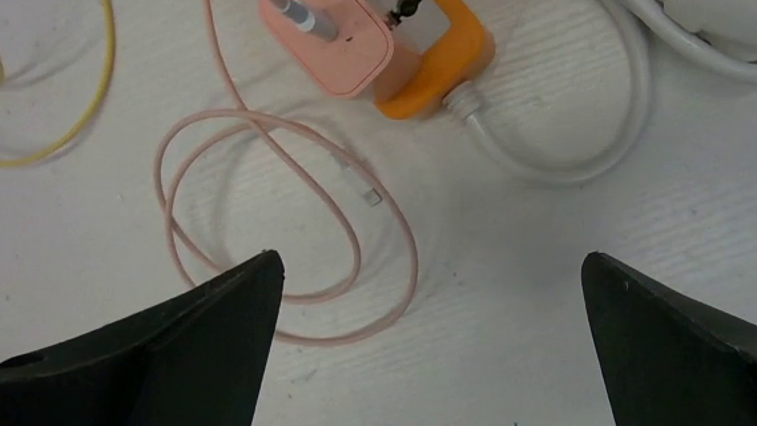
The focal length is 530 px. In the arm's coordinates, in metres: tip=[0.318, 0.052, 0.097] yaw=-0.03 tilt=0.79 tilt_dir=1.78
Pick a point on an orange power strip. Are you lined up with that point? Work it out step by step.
Orange power strip: pixel (446, 47)
Where the gripper would land if lowered straight down: (477, 223)
Offset right in the image ≈ -0.006 m
Offset up in the image ≈ 0.069 m
Image right, in the arm's axes = (cos(yaw), sin(yaw)) = (cos(-0.03), sin(-0.03)) = (1.000, -0.030)
Image up, in the arm's axes = (-sin(yaw), cos(yaw)) = (0.030, 1.000)
Move = offset right * image right + offset up * image up = -0.006 * (1.000, -0.030) + 0.069 * (0.030, 1.000) = (-0.004, 0.069) m
New position = tip + move = (0.318, 0.052) + (-0.004, 0.069) = (0.314, 0.121) m
Length of the move = sqrt((-0.004)^2 + 0.069^2) = 0.069 m
Lined up (within 0.02 m)? 0.069 >= 0.02, so no
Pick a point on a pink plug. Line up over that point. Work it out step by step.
Pink plug: pixel (326, 36)
Where the gripper would land if lowered straight down: (477, 223)
Offset right in the image ≈ -0.031 m
Offset up in the image ≈ 0.065 m
Image right, in the arm's axes = (cos(yaw), sin(yaw)) = (cos(-0.03), sin(-0.03)) = (1.000, -0.030)
Image up, in the arm's axes = (-sin(yaw), cos(yaw)) = (0.030, 1.000)
Move = offset right * image right + offset up * image up = -0.031 * (1.000, -0.030) + 0.065 * (0.030, 1.000) = (-0.029, 0.066) m
New position = tip + move = (0.318, 0.052) + (-0.029, 0.066) = (0.289, 0.118) m
Length of the move = sqrt((-0.029)^2 + 0.066^2) = 0.072 m
Lined up to begin with (within 0.02 m)? 0.072 >= 0.02, so no
